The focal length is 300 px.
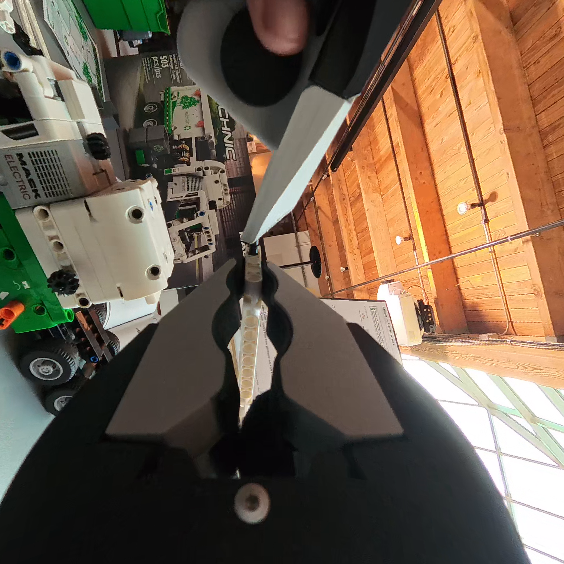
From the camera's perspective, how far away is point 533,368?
2.338m

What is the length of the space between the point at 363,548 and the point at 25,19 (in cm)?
40.0

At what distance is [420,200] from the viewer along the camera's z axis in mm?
3853

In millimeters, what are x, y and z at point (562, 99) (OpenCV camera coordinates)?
(2046, -1328, 2484)

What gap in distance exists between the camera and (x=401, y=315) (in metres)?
3.400

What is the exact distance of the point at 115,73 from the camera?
1.448 ft

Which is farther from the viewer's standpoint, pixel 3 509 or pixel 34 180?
pixel 34 180

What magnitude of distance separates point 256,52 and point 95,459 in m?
0.119

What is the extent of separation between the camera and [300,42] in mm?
92

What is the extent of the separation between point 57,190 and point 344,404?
0.155 metres

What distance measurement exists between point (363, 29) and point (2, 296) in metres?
0.192

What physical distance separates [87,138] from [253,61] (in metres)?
0.106

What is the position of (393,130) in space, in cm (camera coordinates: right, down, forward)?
(155.5, -213.0, 456.0)

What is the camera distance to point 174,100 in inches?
17.86

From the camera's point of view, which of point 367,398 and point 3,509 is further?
point 367,398

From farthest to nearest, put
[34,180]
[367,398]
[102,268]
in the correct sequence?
[102,268]
[34,180]
[367,398]

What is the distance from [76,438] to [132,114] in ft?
1.675

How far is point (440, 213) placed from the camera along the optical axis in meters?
3.860

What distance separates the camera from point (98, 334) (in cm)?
20.7

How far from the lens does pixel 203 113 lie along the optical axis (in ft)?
1.509

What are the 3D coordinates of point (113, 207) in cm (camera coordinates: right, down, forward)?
(-8.2, -3.6, 14.0)

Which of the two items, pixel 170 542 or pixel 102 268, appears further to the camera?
pixel 102 268

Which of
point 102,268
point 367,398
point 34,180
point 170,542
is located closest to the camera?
point 170,542
